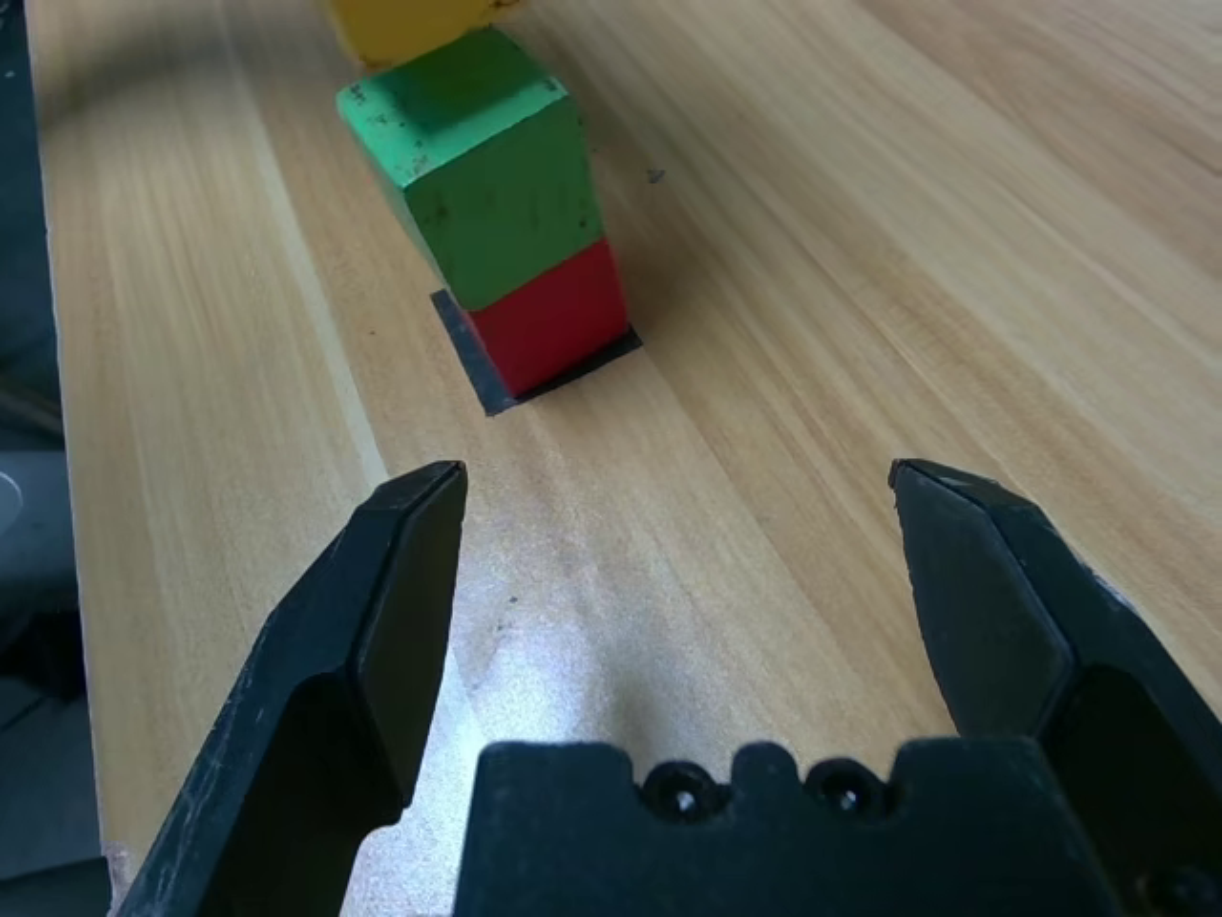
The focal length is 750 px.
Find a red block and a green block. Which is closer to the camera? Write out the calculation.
Red block: pixel (562, 316), depth ≈ 19.5 cm
Green block: pixel (472, 142), depth ≈ 14.6 cm
Depths: 14.6 < 19.5
Answer: green block
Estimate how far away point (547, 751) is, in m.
0.063
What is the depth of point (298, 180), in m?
0.277
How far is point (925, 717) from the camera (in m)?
0.153
